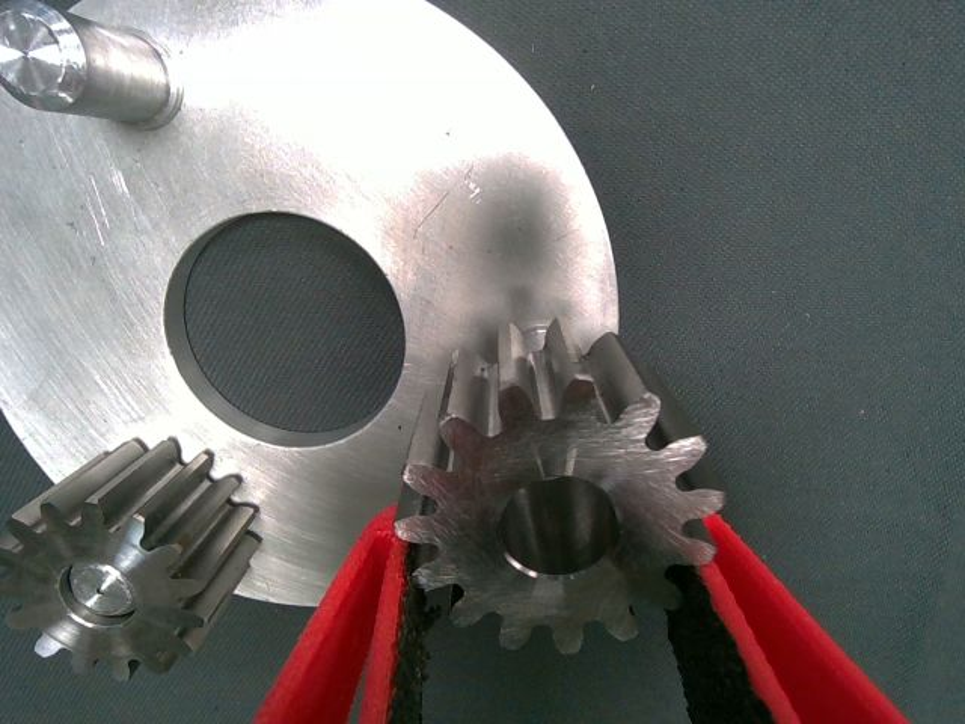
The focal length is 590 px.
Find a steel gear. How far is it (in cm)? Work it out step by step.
Position in the image: (554, 519)
Edge pixels: (448, 377), (634, 599)
Size in the image = sqrt((634 - 448)^2 + (599 - 377)^2) = 290 px
Actual size ≈ 3.8 cm
Distance = focal length * actual size / size in the image = 590 * 3.8 / 290 = 7.7 cm
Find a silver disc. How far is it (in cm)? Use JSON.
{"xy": [364, 116], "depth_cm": 10.7}
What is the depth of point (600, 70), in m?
0.11
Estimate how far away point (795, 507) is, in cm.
13.9
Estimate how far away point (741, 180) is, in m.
0.12
